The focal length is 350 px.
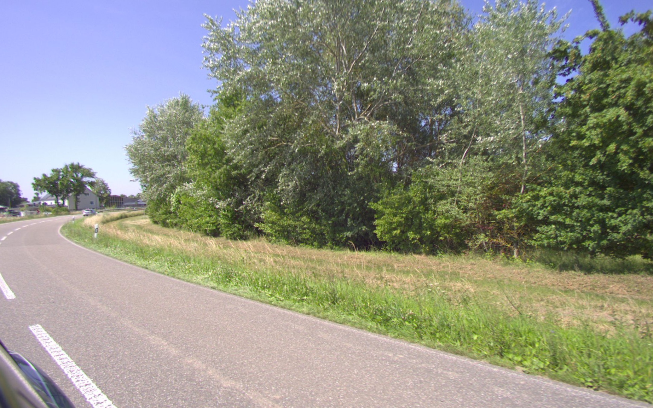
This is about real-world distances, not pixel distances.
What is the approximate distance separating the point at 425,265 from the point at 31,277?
38.4 feet

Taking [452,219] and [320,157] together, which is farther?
[320,157]

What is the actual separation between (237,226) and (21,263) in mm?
13069

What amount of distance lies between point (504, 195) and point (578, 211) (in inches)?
117

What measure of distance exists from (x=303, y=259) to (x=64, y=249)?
1011 cm

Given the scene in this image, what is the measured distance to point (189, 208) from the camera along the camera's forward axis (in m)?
29.3

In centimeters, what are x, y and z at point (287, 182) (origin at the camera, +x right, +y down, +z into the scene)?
(-190, -101, 1730)

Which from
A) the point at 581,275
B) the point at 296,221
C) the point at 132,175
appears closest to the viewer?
the point at 581,275

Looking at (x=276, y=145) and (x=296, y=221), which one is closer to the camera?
(x=296, y=221)

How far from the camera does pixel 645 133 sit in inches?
376

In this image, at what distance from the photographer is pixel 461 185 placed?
13.7 m

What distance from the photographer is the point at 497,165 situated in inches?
479

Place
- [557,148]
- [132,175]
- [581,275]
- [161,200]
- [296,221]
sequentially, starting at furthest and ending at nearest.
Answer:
[132,175] > [161,200] > [296,221] > [557,148] > [581,275]

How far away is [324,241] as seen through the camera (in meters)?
18.2

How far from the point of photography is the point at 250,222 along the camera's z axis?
23.3 m

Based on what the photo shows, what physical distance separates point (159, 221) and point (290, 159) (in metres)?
34.0

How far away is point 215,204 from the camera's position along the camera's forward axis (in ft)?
81.7

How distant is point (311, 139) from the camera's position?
1781cm

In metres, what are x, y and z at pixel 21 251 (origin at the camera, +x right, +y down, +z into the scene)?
(-12.03, 1.84, 13.73)

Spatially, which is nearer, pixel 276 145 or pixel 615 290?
pixel 615 290

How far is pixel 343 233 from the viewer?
56.9ft

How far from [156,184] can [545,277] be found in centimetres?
3488

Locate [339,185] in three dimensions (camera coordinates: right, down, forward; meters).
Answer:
(0.64, -0.89, 17.54)
